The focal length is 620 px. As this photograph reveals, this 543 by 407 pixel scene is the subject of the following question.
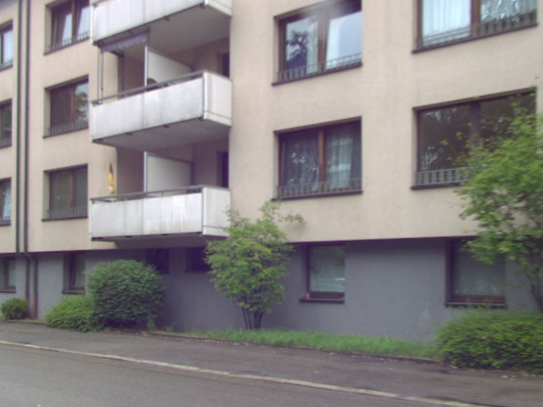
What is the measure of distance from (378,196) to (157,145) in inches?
295

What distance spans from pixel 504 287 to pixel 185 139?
9.10 meters

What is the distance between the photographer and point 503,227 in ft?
38.6

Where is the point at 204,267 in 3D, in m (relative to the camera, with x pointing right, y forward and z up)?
(-1.87, 16.89, -1.71)

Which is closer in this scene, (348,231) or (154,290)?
(348,231)

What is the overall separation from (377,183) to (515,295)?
3.52 m

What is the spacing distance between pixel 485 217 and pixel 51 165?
48.2 ft

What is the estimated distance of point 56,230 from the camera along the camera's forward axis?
19.8 metres

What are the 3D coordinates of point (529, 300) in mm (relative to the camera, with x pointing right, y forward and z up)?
(4853, 11888, -1787)

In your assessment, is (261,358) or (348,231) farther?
(348,231)

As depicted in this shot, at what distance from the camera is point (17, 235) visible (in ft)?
68.4

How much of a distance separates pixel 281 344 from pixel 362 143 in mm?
4561

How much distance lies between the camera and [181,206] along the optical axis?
1536 cm

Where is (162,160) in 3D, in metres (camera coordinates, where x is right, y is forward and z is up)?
(-2.99, 16.93, 1.13)

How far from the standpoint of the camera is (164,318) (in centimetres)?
1719

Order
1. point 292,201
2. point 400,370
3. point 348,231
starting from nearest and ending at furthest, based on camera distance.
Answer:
point 400,370 → point 348,231 → point 292,201

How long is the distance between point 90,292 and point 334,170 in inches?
363

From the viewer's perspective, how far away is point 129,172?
1877 centimetres

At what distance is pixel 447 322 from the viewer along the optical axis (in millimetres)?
12686

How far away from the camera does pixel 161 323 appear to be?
1729 centimetres

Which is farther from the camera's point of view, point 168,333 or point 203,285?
point 203,285

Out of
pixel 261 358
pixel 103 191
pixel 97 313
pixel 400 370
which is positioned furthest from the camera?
pixel 103 191

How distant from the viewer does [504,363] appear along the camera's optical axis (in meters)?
10.1
